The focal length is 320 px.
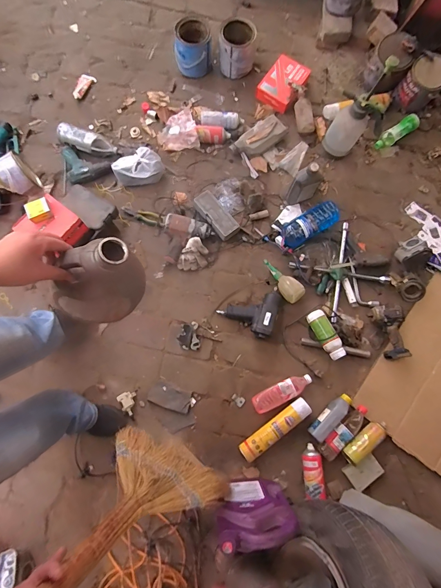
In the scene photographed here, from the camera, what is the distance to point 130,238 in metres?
1.268

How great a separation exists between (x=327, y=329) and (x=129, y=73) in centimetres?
142.3

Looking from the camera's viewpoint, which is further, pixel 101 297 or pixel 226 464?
pixel 226 464

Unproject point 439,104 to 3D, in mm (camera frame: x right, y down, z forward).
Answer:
(919, -794, 1348)

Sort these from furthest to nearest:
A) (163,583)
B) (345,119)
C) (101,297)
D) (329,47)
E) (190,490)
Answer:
1. (329,47)
2. (345,119)
3. (163,583)
4. (190,490)
5. (101,297)

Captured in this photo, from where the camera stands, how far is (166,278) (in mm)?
1259

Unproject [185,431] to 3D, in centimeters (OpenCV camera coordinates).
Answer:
(-12.3, 48.4, 113.3)

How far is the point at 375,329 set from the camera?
1.182 m

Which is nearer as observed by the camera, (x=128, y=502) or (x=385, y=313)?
(x=128, y=502)

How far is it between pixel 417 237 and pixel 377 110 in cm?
47.8

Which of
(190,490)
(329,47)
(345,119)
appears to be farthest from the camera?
(329,47)

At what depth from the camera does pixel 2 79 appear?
1.408 m

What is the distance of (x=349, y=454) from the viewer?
1.065m

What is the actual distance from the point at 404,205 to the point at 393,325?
0.508 metres

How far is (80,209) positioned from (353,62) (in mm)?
1341

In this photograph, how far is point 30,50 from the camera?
143.0cm

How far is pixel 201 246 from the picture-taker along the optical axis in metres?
1.252

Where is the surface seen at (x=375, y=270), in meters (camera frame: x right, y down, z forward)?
(0.593, -0.088, 1.235)

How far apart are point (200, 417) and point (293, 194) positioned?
911 millimetres

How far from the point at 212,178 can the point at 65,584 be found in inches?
49.95

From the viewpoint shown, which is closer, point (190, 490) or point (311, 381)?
point (190, 490)

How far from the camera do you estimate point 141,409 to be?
115.5 centimetres

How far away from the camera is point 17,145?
1.327 metres
